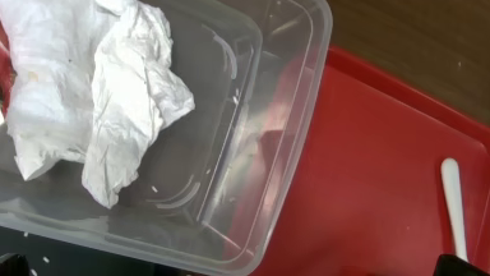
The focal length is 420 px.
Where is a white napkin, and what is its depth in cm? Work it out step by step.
Pixel: (100, 95)
Opposite edges: (18, 73), (169, 50)
Span in the image = sqrt((169 - 18)**2 + (73 - 50)**2) = 153 px
Real span ~ 10.4 cm
Depth = focal length * real span / span in the image = 420 * 10.4 / 153 = 28.5 cm
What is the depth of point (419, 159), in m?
0.415
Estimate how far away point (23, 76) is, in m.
0.267
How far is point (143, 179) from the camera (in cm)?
31.8
